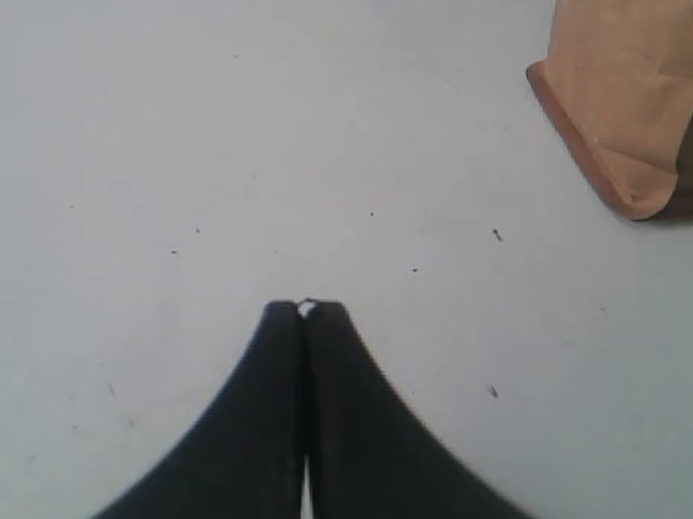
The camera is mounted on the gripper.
Lateral shift needed to align the end effector with the brown pouch located at (652, 84)? Report lengths in mm. Roughly is fine.
=> right by 137 mm
